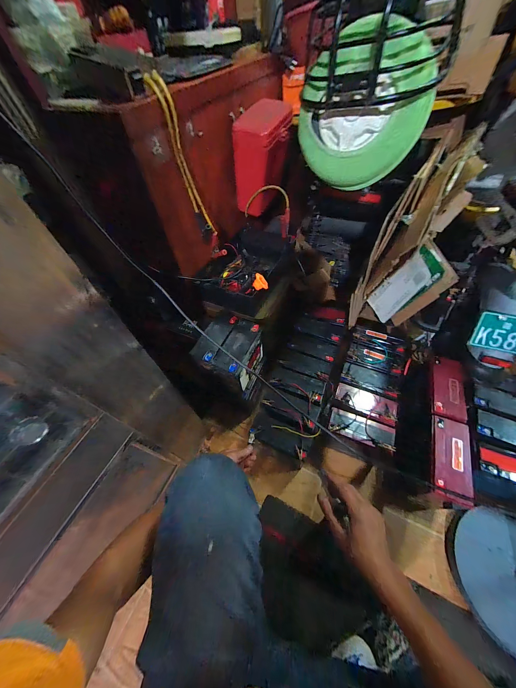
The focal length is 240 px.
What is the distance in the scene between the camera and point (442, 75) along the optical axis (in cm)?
44.7

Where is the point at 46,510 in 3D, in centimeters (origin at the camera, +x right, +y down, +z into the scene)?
(-31.0, 24.4, 35.0)

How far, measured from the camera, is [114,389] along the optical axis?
408mm

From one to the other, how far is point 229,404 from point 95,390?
521 millimetres

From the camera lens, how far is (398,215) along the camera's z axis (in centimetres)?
65.5

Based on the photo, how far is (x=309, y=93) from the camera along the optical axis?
20.41 inches

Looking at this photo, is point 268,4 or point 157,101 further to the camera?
point 268,4

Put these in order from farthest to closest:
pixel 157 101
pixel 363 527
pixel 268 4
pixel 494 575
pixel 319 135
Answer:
pixel 268 4 → pixel 494 575 → pixel 319 135 → pixel 157 101 → pixel 363 527

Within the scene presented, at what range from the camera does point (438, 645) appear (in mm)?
302

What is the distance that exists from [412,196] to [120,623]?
51.13 inches

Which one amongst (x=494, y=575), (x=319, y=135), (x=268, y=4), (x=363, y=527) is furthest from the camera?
(x=268, y=4)

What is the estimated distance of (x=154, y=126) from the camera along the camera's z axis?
466mm

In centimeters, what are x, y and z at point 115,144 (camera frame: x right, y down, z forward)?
(-32.1, -45.1, 53.9)

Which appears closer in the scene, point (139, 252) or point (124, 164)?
point (124, 164)

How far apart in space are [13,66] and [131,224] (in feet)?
0.961

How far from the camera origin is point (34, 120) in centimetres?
47.2

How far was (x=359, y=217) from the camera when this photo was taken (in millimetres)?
1016

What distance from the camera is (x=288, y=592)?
0.586 m

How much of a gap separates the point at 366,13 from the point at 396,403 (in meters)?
0.870

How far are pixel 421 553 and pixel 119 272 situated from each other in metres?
1.245

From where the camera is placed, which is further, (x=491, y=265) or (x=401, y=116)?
(x=491, y=265)

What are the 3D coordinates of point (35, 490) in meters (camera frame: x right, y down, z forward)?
(-0.304, 0.201, 0.326)

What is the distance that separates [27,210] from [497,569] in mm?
1160
